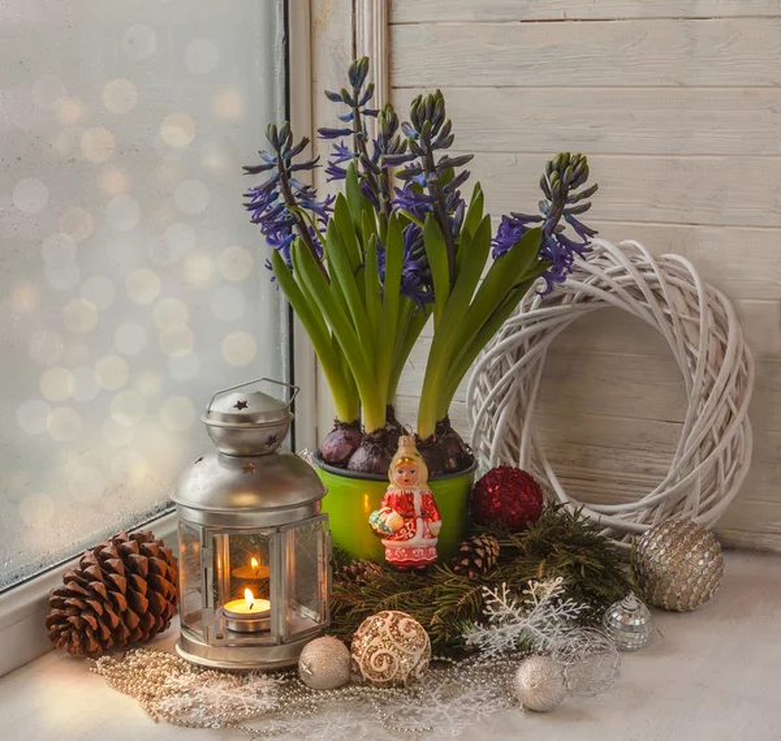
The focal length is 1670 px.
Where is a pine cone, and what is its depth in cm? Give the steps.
Pixel: (115, 595)
Endpoints: (52, 642), (172, 552)
Size in pixels = √((172 − 52)² + (642 − 552)²) = 150 px
True size ≈ 11.5 cm
Distance from the camera = focal length × true size / size in pixels = 1670 × 11.5 / 150 = 128.0 cm
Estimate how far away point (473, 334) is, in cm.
137.6
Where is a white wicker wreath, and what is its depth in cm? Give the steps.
Pixel: (693, 352)
Endpoints: (495, 339), (750, 427)
Size in pixels = √((750 − 495)² + (427 − 339)²) = 270 px
True size ≈ 23.6 cm
Distance from the camera = focal length × true size / size in pixels = 1670 × 23.6 / 270 = 146.0 cm
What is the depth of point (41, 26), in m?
1.285
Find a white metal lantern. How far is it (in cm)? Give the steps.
Pixel: (251, 541)
Endpoints: (249, 382), (251, 668)
Size in pixels = √((251 − 249)² + (668 − 382)²) = 286 px
True size ≈ 21.3 cm
Distance from the camera = focal length × true size / size in pixels = 1670 × 21.3 / 286 = 124.4 cm
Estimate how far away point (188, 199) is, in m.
1.483
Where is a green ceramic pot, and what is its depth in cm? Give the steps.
Pixel: (369, 499)
Endpoints: (323, 507), (467, 512)
Size in pixels = √((467 − 323)² + (512 − 507)²) = 144 px
True size ≈ 11.9 cm
Distance from the camera = focal length × true size / size in pixels = 1670 × 11.9 / 144 = 138.0 cm
